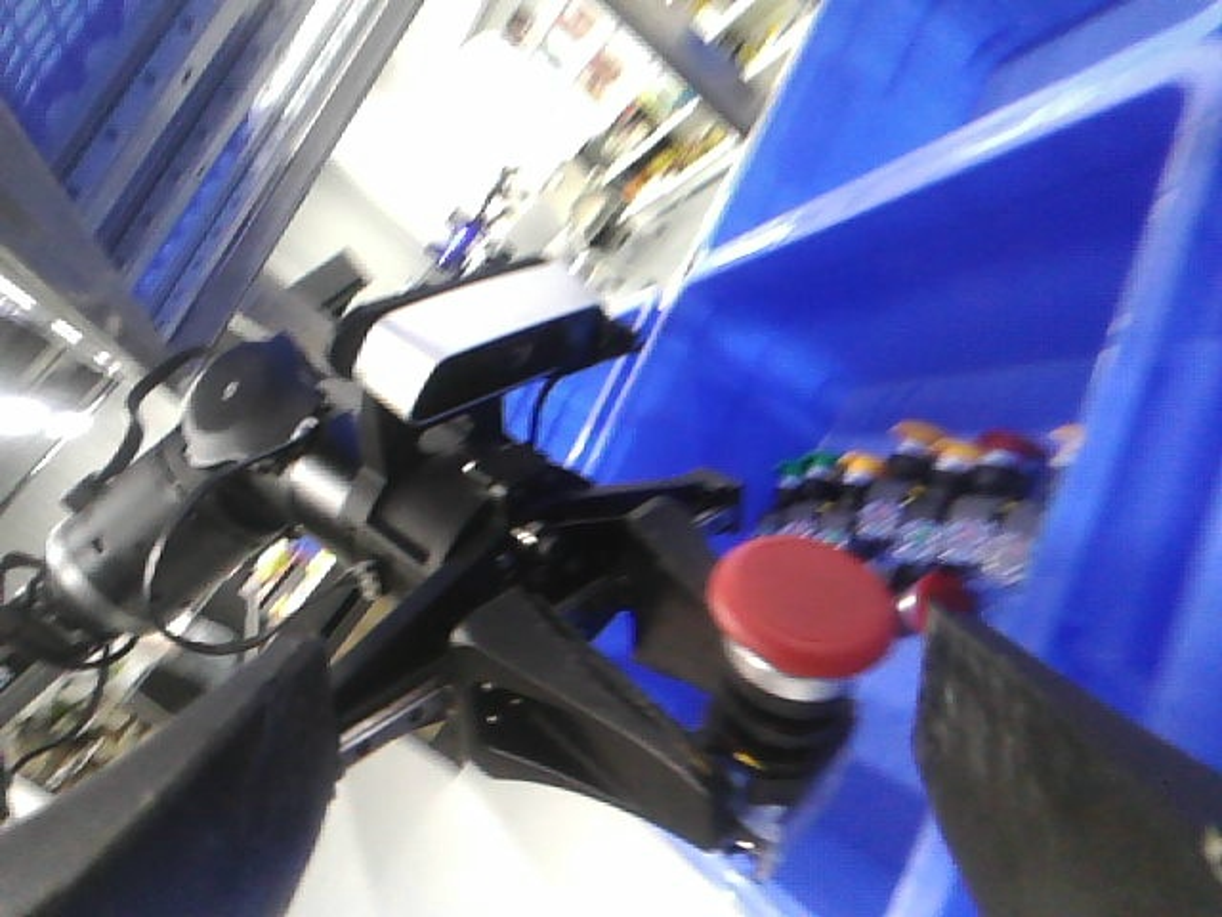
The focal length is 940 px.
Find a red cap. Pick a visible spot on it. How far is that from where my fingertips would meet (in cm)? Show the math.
Where the fingertips would meet: pixel (629, 695), depth ≈ 11.7 cm
Red cap: pixel (795, 600), depth ≈ 19.3 cm
Forward = object depth − fingertip depth = 19.3 − 11.7 = 7.6 cm
Right of the fingertips ≈ 3.6 cm
Down from the fingertips ≈ 0.2 cm
Distance = √(forward² + right² + down²) = √(7.6² + 3.6² + 0.2²) = 8.4 cm
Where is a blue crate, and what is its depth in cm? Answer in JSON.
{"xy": [1016, 276], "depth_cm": 47.7}
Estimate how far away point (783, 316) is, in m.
0.650
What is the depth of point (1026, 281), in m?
0.479
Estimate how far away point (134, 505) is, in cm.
35.7
